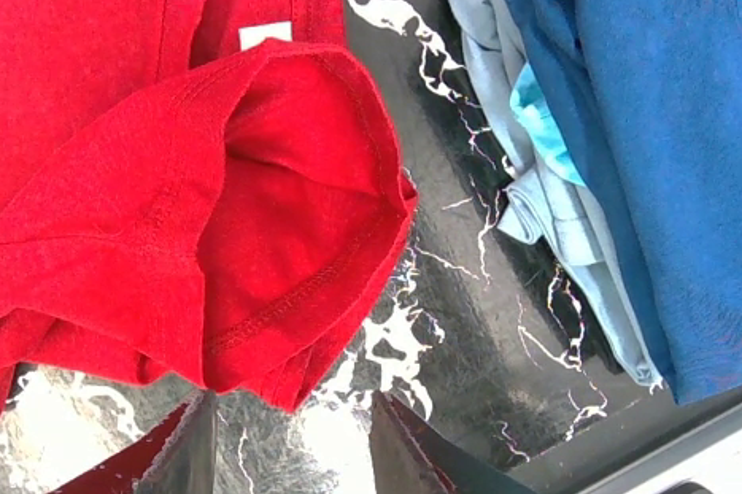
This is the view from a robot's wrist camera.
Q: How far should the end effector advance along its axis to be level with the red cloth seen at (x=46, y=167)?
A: around 11.8 centimeters
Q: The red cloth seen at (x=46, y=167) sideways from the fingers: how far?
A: left: 9.4 centimeters
